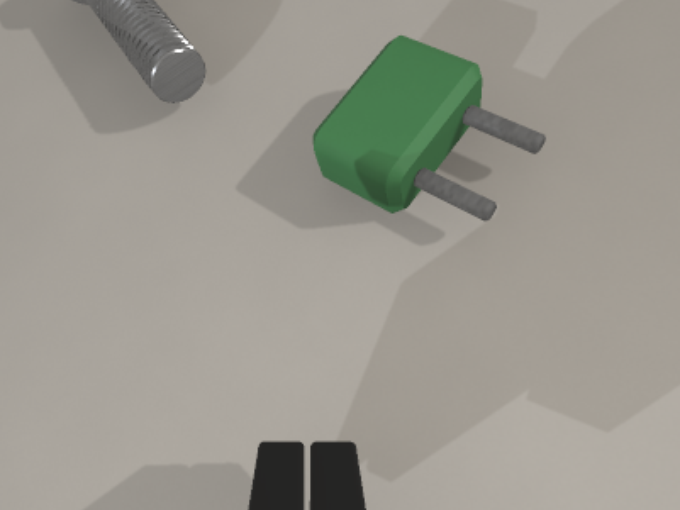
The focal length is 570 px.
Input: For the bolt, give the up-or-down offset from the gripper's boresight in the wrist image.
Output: 8.7 cm up
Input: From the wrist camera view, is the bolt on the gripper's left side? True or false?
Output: True
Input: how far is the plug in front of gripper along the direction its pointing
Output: About 3.7 cm
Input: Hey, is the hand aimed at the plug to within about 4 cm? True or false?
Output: False
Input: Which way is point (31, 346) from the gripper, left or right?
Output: Left
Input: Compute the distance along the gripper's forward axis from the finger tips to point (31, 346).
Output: About 4.5 cm
